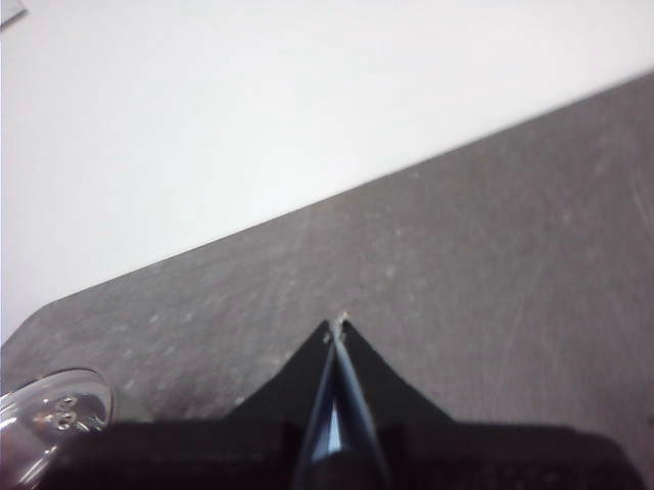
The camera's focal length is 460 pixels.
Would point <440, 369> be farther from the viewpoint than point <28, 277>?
Nope.
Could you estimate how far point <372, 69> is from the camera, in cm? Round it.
72cm.
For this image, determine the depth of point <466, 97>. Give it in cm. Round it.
73cm.
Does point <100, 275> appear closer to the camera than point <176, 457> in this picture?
Nope.
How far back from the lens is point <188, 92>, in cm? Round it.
76cm.
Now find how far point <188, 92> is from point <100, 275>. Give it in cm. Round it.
46cm.
